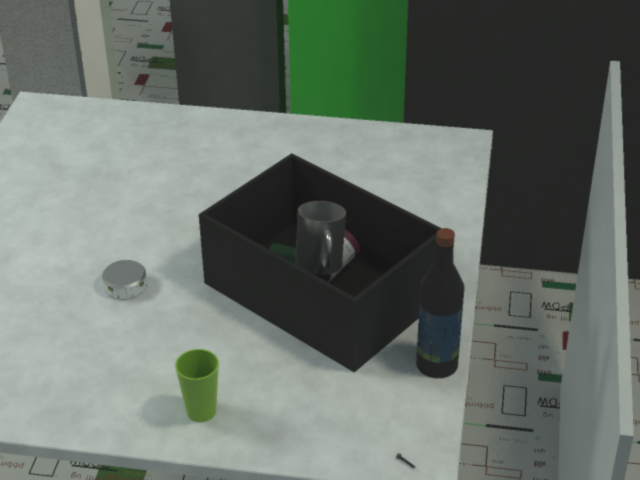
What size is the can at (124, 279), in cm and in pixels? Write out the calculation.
True size ≈ 8.4 cm
Opposite edges: (102, 279), (146, 279)
Size in the image = 146 - 102 = 44 px
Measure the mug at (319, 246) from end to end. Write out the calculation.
True size ≈ 13.9 cm
Opposite edges: (318, 274), (322, 201)
Size in the image = √((322 - 318)² + (274 - 201)²) = 73 px
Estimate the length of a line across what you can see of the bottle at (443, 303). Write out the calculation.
True size ≈ 7.4 cm
Opposite edges: (419, 302), (462, 304)
Size in the image = √((462 - 419)² + (304 - 302)²) = 43 px
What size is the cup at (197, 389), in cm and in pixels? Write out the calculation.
True size ≈ 12.5 cm
Opposite edges: (197, 349), (197, 421)
Size in the image = 421 - 349 = 72 px
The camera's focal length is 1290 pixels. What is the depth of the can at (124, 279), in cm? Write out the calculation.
Depth = focal length · true size / size in the image = 1290 · 8.4 / 44 = 246.3 cm
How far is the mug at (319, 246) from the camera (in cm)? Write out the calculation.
Depth = focal length · true size / size in the image = 1290 · 13.9 / 73 = 245.6 cm
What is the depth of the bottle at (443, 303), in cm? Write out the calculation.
Depth = focal length · true size / size in the image = 1290 · 7.4 / 43 = 222.0 cm
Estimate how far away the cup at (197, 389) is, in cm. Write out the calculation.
Depth = focal length · true size / size in the image = 1290 · 12.5 / 72 = 224.0 cm
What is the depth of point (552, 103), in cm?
342.0
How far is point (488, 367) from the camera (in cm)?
346.9
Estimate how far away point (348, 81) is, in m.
3.860
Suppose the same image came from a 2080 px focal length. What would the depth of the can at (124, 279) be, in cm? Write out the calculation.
Depth = focal length · true size / size in the image = 2080 · 8.4 / 44 = 397.1 cm
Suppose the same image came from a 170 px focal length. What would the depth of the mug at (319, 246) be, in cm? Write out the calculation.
Depth = focal length · true size / size in the image = 170 · 13.9 / 73 = 32.4 cm
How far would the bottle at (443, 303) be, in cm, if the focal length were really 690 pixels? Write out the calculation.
Depth = focal length · true size / size in the image = 690 · 7.4 / 43 = 118.7 cm
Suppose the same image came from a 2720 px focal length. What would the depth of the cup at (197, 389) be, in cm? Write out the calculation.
Depth = focal length · true size / size in the image = 2720 · 12.5 / 72 = 472.2 cm
